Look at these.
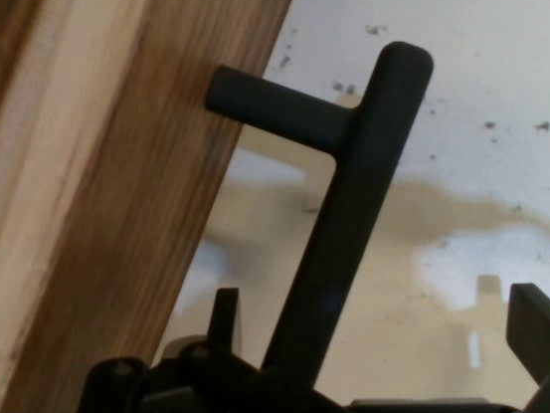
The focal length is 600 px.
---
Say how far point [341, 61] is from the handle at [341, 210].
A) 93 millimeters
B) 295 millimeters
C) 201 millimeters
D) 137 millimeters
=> A
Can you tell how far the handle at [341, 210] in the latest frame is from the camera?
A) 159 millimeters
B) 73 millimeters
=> A
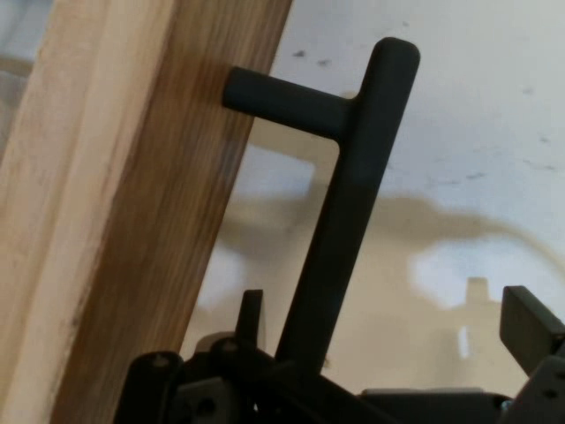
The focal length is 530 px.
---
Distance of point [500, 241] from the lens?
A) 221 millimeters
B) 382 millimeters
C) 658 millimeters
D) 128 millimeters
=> A
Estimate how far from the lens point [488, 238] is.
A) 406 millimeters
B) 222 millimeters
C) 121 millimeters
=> B
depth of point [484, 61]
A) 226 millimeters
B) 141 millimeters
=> A
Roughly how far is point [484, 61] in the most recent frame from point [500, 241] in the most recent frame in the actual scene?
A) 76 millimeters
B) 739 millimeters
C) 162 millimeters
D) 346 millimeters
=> A
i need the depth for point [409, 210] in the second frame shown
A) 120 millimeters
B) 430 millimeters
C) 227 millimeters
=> C
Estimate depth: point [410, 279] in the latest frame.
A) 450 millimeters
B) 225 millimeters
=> B
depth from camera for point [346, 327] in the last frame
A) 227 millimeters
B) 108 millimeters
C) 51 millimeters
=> A
